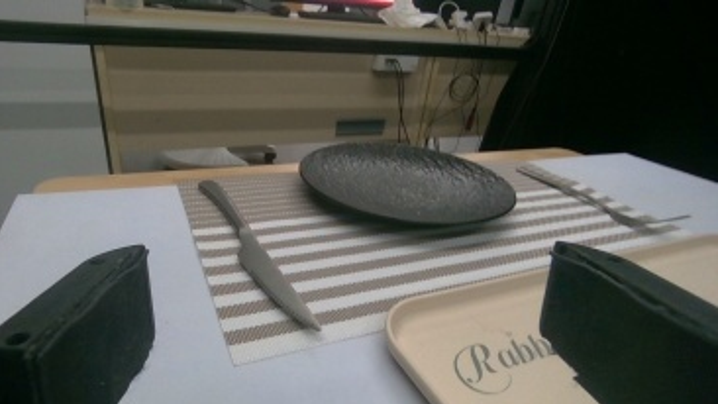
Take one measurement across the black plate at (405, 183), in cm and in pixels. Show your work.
Physical size ≈ 20.1 cm
Edges: (300, 164), (515, 203)
Size in pixels = √((515 - 300)² + (203 - 164)²) = 219 px
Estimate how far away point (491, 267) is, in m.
0.318
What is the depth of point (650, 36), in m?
1.197
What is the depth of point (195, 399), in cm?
19.7
